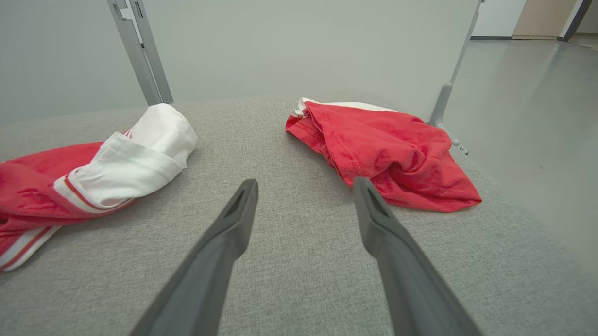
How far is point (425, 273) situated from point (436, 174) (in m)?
0.179

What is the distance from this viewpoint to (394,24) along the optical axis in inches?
28.07

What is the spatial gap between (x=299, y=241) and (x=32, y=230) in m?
0.207

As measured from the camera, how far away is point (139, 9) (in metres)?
0.563

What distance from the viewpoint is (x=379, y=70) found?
31.39 inches

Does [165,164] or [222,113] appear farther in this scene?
[222,113]

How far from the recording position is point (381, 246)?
0.079 meters

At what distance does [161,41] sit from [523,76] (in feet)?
10.340

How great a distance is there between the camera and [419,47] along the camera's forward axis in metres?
0.776

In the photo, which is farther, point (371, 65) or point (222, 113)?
point (371, 65)

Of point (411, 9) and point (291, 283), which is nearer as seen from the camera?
point (291, 283)

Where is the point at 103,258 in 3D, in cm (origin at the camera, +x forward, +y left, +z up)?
(17.6, 15.0, -6.9)

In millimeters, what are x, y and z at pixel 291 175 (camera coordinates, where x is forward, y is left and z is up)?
(252, 8, -9)

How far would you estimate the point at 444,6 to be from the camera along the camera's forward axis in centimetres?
70.9

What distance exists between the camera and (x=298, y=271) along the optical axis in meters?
0.177

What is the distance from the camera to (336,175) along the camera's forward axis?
25.6cm

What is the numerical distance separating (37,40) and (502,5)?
4.394 meters

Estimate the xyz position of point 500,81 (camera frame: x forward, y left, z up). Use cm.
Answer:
(225.8, -194.5, 83.9)

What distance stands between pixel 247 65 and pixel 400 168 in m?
0.624

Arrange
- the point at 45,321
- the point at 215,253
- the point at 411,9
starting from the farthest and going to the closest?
the point at 411,9 > the point at 45,321 > the point at 215,253

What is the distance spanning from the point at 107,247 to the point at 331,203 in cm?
18.9

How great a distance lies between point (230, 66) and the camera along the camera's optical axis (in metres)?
0.694

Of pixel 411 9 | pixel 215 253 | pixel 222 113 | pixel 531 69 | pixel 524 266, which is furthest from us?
pixel 531 69
